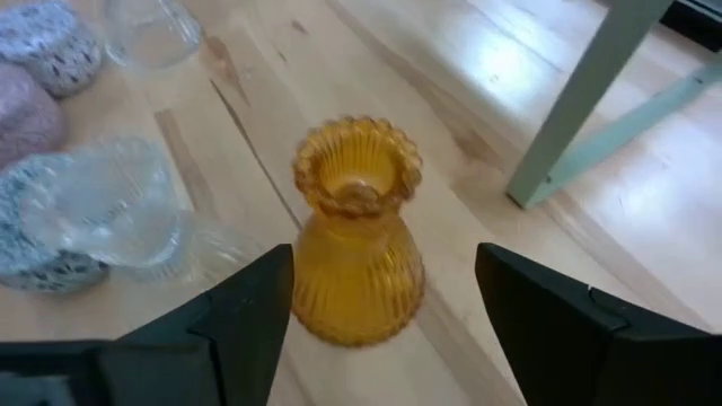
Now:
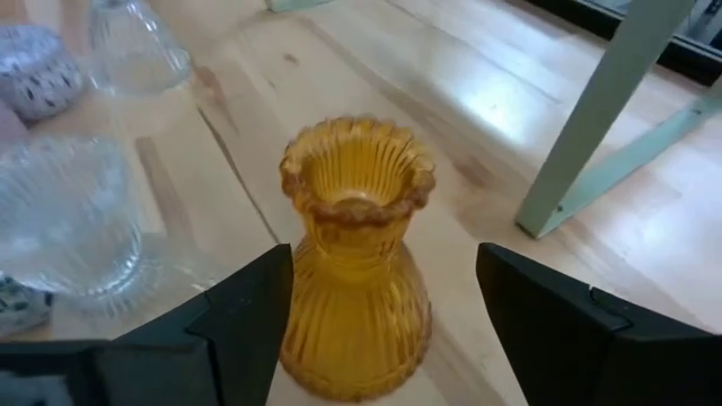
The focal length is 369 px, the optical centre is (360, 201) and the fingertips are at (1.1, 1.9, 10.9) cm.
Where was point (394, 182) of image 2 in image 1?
[388, 175]
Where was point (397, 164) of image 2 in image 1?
[391, 160]
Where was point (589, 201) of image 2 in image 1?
[578, 172]
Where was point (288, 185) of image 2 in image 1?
[299, 181]
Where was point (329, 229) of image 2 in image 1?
[333, 219]
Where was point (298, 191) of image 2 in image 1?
[309, 188]
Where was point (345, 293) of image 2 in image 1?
[348, 262]
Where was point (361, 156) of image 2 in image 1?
[360, 151]
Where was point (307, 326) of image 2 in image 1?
[316, 288]
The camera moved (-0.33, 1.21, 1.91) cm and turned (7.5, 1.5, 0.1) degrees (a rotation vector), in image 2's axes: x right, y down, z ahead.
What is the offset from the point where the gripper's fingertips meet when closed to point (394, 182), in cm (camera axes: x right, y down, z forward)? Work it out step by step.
Match in image 1: (388, 175)
Lens distortion: small
Without the rotation = (388, 175) rotated by (-7.5, -1.5, -0.1) degrees = (378, 223)
Disparity in y = 223 − 182 = 41 px
Pixels from centre = 223 − 201 = 22 px
Depth = (focal length × move down − pixels from centre × move ahead) / disparity = (369 × 1.21 − 22 × 1.91) / 41 = (446.49 − 42.02) / 41 = 404.47 / 41 = 9.9 cm
Right of the camera = (x − centre x) × depth / focal length = (394 − 360) × 9.9 / 369 = 0.9 cm
Down from the camera = (y − centre y) × depth / focal length = (182 − 201) × 9.9 / 369 = -0.5 cm
From the fingertips = (right, down, depth) − fingertips = (0.9, -0.5, 9.9) − (1.1, 1.9, 10.9) = (-0.2, -2.4, -1.0) cm
Would closing now pinch that exact spot? no
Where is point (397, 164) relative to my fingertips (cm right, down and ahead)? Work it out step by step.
Match in image 1: (391, 160)
Lens distortion: small
Without the rotation = (391, 160) rotated by (-7.5, -1.5, -0.1) degrees = (381, 208)
Disparity in y = 208 − 164 = 44 px
Pixels from centre = 208 − 201 = 7 px
Depth = (focal length × move down − pixels from centre × move ahead) / disparity = (369 × 1.21 − 7 × 1.91) / 44 = (446.49 − 13.37) / 44 = 433.12 / 44 = 9.8 cm
Right of the camera = (x − centre x) × depth / focal length = (397 − 360) × 9.8 / 369 = 1.0 cm
Down from the camera = (y − centre y) × depth / focal length = (164 − 201) × 9.8 / 369 = -1.0 cm
From the fingertips = (right, down, depth) − fingertips = (1.0, -1.0, 9.8) − (1.1, 1.9, 10.9) = (-0.1, -2.9, -1.1) cm
Would closing now pinch that exact spot? no
